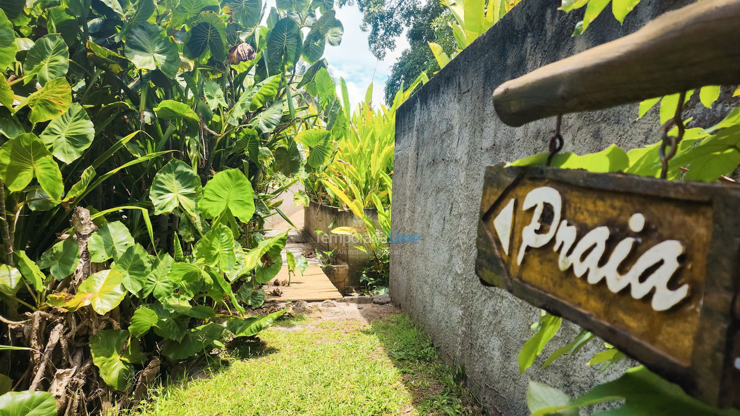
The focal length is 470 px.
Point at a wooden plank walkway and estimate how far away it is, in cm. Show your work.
Position in the image: (304, 286)
Edges: (263, 288), (333, 286)
Size in the image = sqrt((333 - 263)^2 + (288 - 286)^2) = 70 px
Physical size ≈ 62.4 cm
Distance = focal length * physical size / size in the image = 470 * 62.4 / 70 = 419.0 cm
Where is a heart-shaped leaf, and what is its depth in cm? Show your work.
Position in the image: (115, 357)
Edges: (106, 329), (125, 389)
Size in the image = sqrt((125 - 106)^2 + (389 - 329)^2) = 63 px
Physical size ≈ 30.3 cm
Distance = focal length * physical size / size in the image = 470 * 30.3 / 63 = 226.0 cm
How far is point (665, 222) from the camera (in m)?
0.797
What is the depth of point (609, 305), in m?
0.839
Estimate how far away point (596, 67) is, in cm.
83.7
